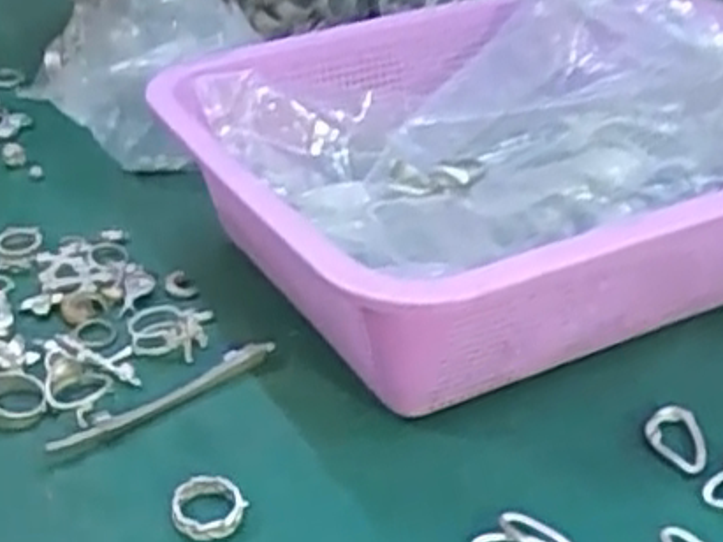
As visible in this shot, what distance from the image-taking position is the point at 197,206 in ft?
1.772

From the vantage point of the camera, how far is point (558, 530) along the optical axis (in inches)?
13.85

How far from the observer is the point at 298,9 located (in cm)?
61.4

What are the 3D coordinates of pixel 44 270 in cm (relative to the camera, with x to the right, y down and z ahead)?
(-14.8, 0.0, 47.1)

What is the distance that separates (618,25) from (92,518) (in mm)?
330

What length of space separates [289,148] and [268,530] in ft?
0.650

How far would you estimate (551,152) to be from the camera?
0.477 m

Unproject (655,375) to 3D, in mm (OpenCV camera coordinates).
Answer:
(113, 41, 424)

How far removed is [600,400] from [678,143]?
13.0 cm

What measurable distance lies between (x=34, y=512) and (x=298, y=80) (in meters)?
0.245

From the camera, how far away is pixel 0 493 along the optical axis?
36.2 centimetres

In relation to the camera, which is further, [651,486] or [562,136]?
[562,136]

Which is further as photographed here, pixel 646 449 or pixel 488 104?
pixel 488 104

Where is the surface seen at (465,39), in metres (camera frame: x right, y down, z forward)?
(0.053, -0.121, 0.551)

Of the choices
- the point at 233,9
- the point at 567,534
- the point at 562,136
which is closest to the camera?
the point at 567,534

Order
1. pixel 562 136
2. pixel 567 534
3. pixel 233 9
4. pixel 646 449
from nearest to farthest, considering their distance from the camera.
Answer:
pixel 567 534 → pixel 646 449 → pixel 562 136 → pixel 233 9

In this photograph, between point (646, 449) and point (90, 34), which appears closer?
point (646, 449)

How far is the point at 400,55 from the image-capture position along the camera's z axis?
0.538m

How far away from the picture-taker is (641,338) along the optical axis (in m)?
0.441

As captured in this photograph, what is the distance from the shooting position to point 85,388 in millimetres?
402

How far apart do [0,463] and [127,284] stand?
0.116 meters

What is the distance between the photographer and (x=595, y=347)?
0.426 metres

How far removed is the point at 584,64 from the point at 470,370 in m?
0.191
